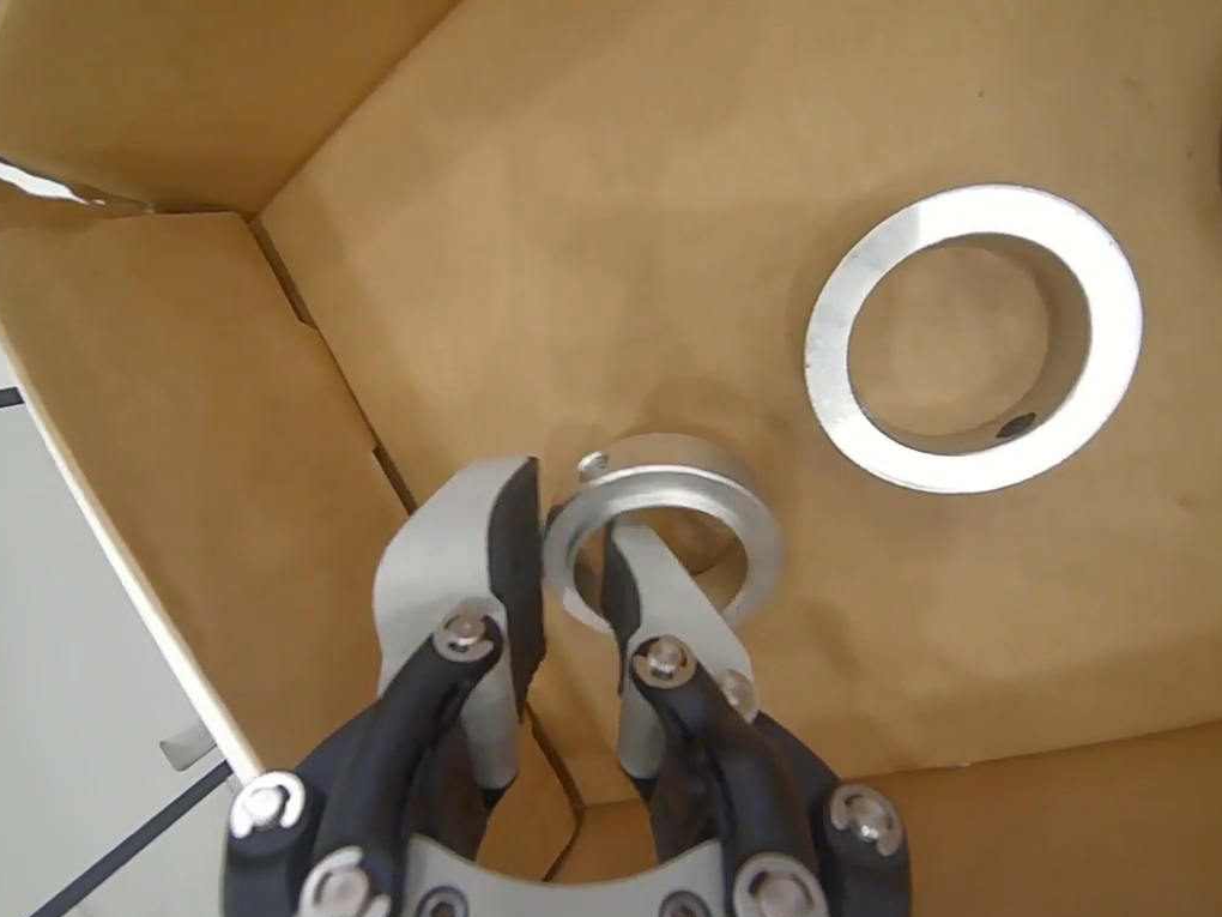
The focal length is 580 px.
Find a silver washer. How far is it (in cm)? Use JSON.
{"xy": [1095, 348], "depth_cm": 8.5}
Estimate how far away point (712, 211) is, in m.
0.113
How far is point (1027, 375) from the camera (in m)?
0.101
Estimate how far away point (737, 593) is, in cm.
12.5
